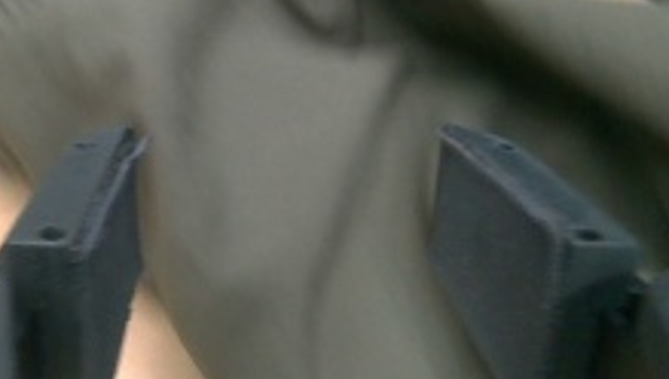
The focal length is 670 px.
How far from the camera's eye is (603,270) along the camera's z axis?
0.07 m

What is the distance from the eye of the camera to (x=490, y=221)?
87 millimetres

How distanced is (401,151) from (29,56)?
0.364 feet

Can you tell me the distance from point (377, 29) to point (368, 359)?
0.11 metres

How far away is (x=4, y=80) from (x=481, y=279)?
0.472 ft

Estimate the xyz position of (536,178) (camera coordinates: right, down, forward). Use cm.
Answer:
(2.4, -0.2, 8.7)

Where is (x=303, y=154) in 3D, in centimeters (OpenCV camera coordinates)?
(-0.9, -1.0, 18.5)

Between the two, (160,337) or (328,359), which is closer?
(328,359)

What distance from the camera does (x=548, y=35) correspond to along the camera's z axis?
190 millimetres

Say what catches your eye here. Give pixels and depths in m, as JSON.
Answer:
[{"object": "cloth", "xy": [303, 50], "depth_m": 0.208}]

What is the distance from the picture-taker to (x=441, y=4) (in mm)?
208

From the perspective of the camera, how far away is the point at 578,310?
7.6 centimetres

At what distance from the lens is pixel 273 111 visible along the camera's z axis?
19.0 cm

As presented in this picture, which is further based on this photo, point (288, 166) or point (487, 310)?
point (288, 166)

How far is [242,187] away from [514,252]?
0.330 feet

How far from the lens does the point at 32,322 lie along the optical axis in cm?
6.8

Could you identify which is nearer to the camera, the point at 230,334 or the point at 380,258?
the point at 230,334

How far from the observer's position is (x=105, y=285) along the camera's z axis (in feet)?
0.25
